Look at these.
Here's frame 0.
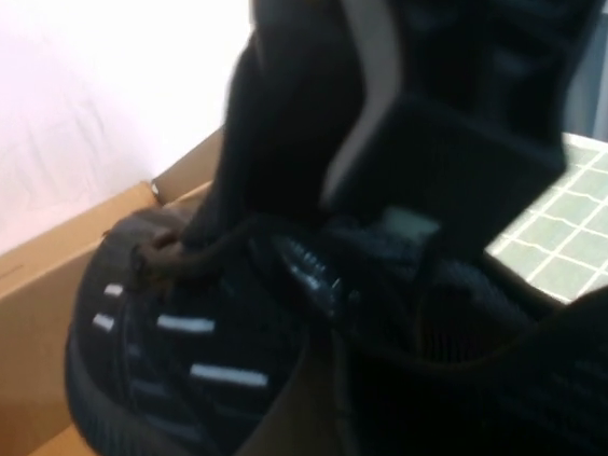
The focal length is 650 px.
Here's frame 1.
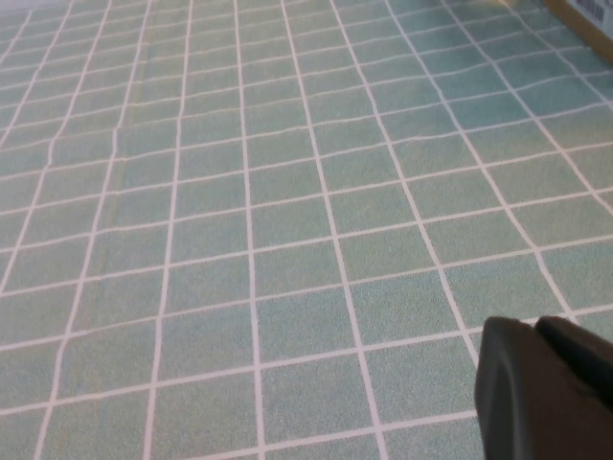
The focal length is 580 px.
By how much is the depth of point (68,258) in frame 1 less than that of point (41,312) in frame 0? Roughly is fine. 8cm
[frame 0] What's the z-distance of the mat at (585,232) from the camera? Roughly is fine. approx. 58cm
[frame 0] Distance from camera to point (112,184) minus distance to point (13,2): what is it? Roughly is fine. approx. 13cm
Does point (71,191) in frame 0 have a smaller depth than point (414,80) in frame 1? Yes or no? no
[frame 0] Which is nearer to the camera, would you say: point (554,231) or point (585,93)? point (554,231)
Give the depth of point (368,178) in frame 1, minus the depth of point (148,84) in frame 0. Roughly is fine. -27cm
